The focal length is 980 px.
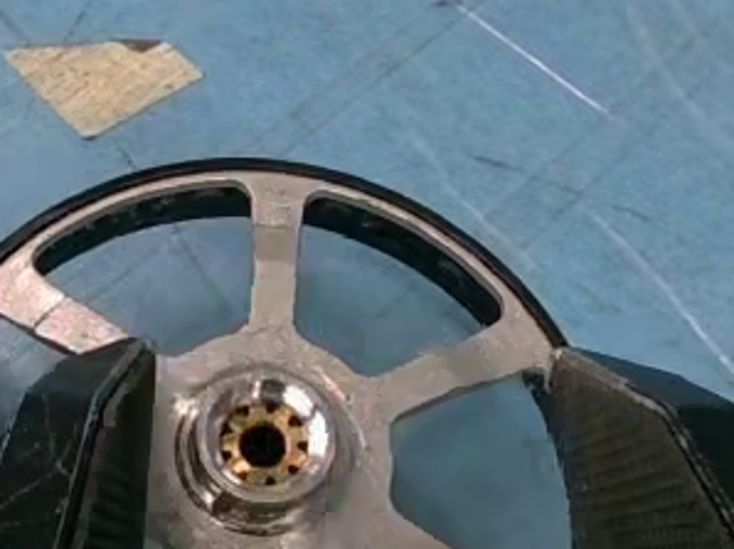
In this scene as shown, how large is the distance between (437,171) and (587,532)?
3.07 inches

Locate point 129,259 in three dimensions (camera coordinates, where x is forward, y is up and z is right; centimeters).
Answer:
(15.3, 0.2, -3.8)

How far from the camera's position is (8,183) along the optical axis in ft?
0.523

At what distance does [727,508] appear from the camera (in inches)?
2.90

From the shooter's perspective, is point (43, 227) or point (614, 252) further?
point (614, 252)

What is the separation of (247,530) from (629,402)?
0.043 m

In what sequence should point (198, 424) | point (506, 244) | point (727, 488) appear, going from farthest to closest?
point (506, 244)
point (198, 424)
point (727, 488)

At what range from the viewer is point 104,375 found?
0.289ft

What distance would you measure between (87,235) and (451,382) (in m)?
0.054

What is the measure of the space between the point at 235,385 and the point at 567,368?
0.037 m

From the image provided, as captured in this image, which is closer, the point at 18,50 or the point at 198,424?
the point at 198,424

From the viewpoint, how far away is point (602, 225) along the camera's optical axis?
0.163 metres

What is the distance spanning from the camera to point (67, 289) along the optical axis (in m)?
0.149

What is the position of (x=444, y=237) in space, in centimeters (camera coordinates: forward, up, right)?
(13.7, 0.5, 1.0)

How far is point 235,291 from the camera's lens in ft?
0.495

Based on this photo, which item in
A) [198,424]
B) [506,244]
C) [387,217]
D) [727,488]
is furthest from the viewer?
[506,244]

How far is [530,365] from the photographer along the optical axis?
128 mm

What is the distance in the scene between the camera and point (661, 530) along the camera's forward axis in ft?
0.269

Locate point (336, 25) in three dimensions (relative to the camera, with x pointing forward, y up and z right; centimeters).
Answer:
(18.1, 4.6, -0.6)

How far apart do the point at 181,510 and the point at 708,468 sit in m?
0.056

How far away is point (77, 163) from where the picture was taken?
16.2 cm

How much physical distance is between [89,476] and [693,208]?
4.80 inches

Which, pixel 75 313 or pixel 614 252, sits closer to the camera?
pixel 75 313
